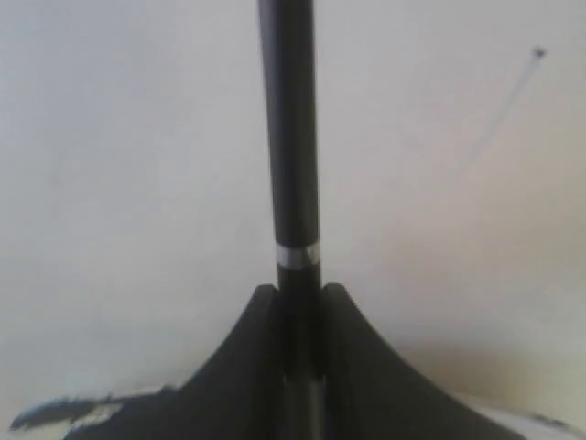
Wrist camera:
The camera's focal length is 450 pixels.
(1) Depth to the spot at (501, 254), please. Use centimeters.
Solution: 14.9
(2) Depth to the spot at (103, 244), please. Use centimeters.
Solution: 16.3
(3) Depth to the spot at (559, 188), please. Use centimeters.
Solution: 13.5
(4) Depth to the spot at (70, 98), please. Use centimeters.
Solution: 13.4
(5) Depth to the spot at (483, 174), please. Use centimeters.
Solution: 13.5
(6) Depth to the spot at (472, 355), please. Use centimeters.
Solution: 17.3
